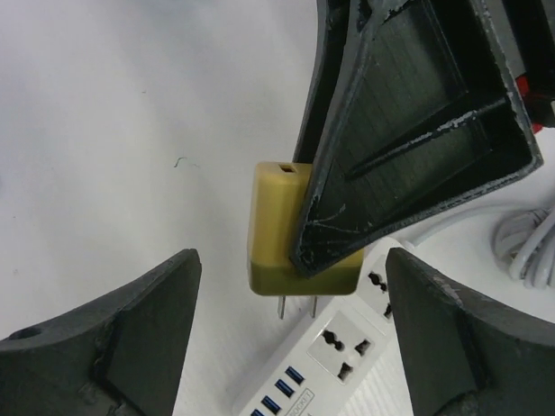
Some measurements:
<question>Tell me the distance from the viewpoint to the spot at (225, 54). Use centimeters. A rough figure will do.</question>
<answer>31 centimeters</answer>
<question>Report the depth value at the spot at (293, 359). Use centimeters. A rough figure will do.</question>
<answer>24 centimeters</answer>
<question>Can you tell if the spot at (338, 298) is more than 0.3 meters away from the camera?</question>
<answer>No</answer>
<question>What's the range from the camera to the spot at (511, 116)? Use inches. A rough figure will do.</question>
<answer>4 inches</answer>
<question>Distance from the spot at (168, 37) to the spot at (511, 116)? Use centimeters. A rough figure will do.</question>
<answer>27 centimeters</answer>
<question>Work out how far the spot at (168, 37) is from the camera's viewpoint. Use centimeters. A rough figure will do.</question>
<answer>30 centimeters</answer>
